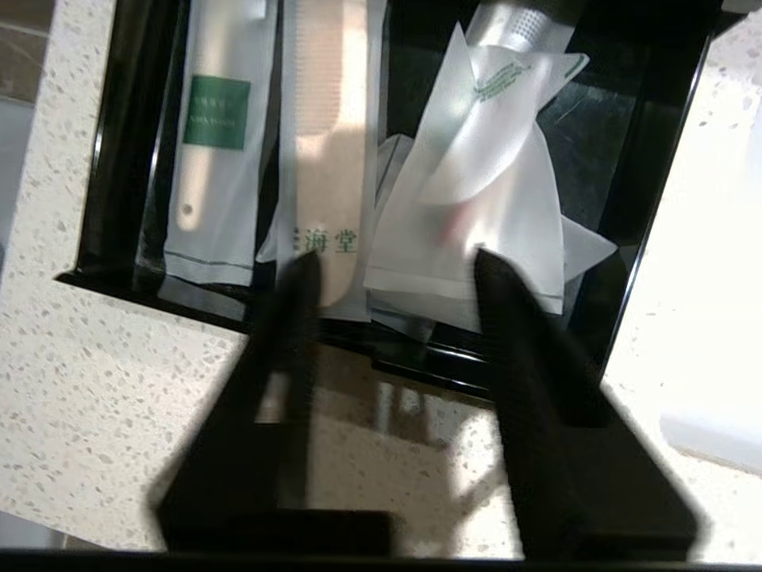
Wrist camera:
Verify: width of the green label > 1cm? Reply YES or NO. YES
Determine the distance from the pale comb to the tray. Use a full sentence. A straight line from the pale comb to the tray would be 9.1cm long.
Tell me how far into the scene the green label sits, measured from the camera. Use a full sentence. The range from the camera to the green label is 21.3cm.
